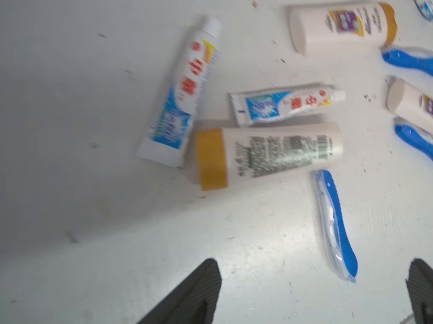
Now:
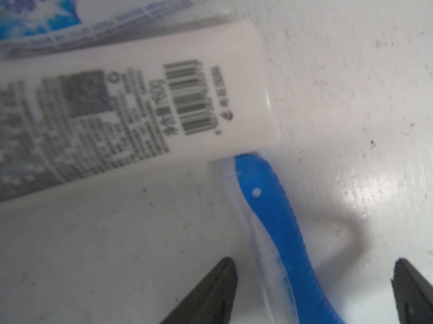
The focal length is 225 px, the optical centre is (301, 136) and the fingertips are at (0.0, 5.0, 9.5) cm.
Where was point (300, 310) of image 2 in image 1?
[338, 240]
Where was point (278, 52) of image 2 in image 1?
[339, 132]
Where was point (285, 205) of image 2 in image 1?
[336, 192]
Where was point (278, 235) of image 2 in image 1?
[334, 203]
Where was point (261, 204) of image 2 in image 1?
[330, 190]
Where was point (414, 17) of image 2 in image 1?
[381, 121]
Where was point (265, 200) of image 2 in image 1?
[330, 188]
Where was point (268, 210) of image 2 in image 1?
[331, 192]
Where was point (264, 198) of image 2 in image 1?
[330, 187]
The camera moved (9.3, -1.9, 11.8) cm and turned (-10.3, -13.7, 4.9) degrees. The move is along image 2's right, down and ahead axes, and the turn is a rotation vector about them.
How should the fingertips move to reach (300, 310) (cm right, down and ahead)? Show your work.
In image 1: (338, 240)
Lens distortion: small
With the camera's turn undone = (338, 240) rotated by (10.3, 13.7, -4.9) degrees = (400, 194)
Parallax in y = 194 - 310 = -116 px
Pixels from centre = 194 - 136 = 58 px
Depth = (focal length · move down - pixels from centre · move ahead) / parallax = (225 · (-1.9) - 58 · 11.8) / (-116) = (-427.5 - 684.4) / (-116) = -1111.9 / (-116) = 9.6 cm
Right of the camera ≈ -0.1 cm
Down from the camera ≈ 6.9 cm
Offset = (right, down, depth) - fingertips = (-0.1, 6.9, 9.6) - (0.0, 5.0, 9.5) = (-0.1, 1.9, 0.1) cm
Would closing now pinch that exact spot? maybe
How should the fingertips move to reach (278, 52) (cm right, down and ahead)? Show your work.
In image 1: (339, 132)
Lens distortion: small
With the camera's turn undone = (339, 132) rotated by (10.3, 13.7, -4.9) degrees = (397, 83)
Parallax in x = 397 - 278 = 119 px
Pixels from centre = 397 - 301 = 96 px
Depth = (focal length · move right - pixels from centre · move ahead) / parallax = (225 · 9.3 - 96 · 11.8) / 119 = (2092.5 - 1132.8) / 119 = 959.7 / 119 = 8.1 cm
Right of the camera = (x - centre x) · depth / focal length = (278 - 301) · 8.1 / 225 = -0.8 cm
Down from the camera = (y - centre y) · depth / focal length = (52 - 136) · 8.1 / 225 = -3.0 cm
Offset = (right, down, depth) - fingertips = (-0.8, -3.0, 8.1) - (0.0, 5.0, 9.5) = (-0.8, -8.0, -1.4) cm
Would closing now pinch that exact spot? no
